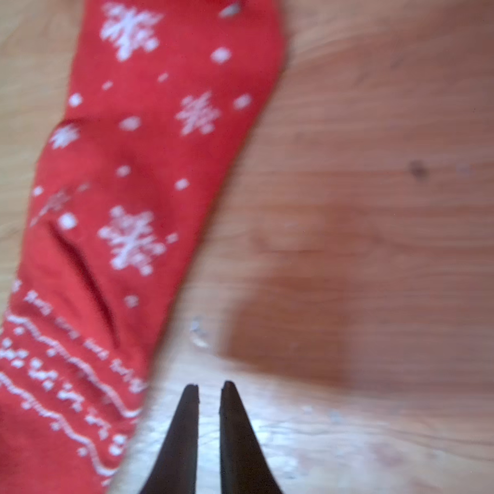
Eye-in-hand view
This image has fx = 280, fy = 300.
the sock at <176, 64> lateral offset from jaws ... left: 0.5 in
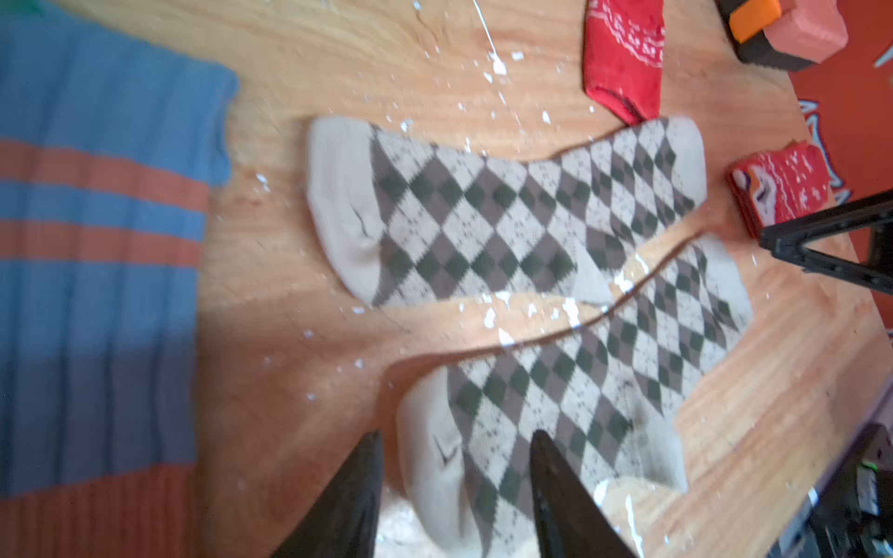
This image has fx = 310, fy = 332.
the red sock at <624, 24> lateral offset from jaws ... right: 5.6 in
